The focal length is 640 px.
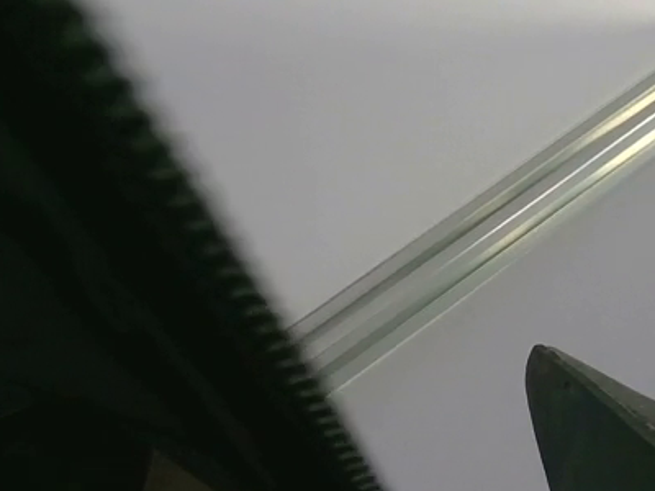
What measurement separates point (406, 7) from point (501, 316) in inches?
6.62

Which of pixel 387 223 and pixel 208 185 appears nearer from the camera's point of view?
pixel 208 185

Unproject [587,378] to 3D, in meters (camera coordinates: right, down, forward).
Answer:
(0.047, 0.024, 0.114)

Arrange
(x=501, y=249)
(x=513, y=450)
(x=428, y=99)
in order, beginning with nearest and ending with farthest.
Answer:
(x=513, y=450) → (x=428, y=99) → (x=501, y=249)

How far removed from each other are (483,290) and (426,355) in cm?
5.3

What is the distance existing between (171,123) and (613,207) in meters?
0.26

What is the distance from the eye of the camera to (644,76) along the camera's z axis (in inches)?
15.46

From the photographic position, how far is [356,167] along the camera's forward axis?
1.090ft

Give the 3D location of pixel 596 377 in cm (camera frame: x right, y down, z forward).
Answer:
(5.0, 2.4, 11.5)

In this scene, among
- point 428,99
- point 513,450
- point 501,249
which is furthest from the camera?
point 501,249

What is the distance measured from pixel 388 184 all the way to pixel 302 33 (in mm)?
94

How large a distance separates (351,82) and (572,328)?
0.17m

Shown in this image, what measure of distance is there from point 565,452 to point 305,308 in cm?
24.4

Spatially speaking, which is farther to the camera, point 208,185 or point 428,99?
point 428,99

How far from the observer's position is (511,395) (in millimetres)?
315

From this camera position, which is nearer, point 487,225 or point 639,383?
point 639,383

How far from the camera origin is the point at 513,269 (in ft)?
1.21

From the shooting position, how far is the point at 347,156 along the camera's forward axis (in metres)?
0.33

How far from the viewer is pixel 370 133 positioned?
0.33 m

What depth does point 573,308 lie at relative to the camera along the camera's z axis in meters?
0.34

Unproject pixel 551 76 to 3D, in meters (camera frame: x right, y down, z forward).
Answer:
(0.126, -0.095, 0.361)

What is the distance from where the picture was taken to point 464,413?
31.7 centimetres

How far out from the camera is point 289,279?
1.126 feet
